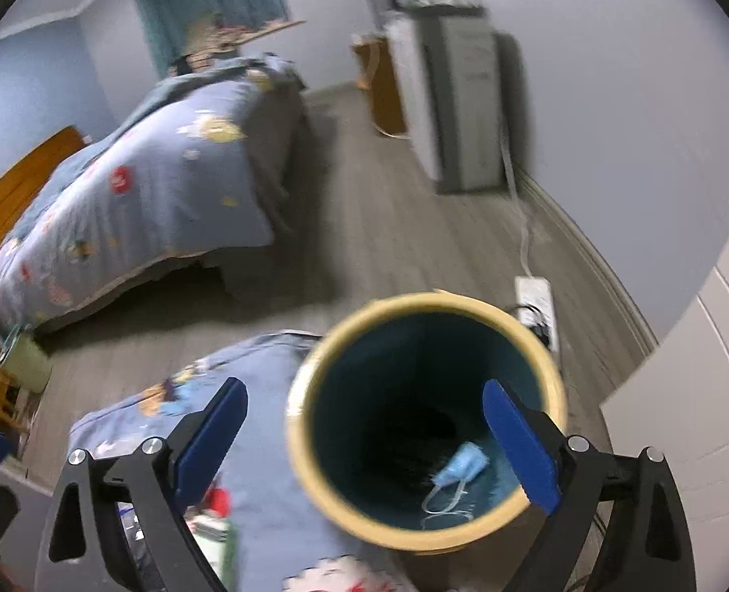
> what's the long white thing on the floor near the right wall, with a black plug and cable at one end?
a power strip
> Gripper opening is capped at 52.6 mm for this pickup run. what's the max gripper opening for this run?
The gripper opening is capped at 52.6 mm.
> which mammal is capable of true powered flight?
the bat
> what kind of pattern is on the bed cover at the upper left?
It has scattered colourful printed motifs on a pale blue background.
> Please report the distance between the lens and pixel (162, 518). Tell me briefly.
In camera coordinates, pixel (162, 518) has a depth of 4.1 centimetres.
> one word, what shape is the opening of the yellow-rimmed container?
round
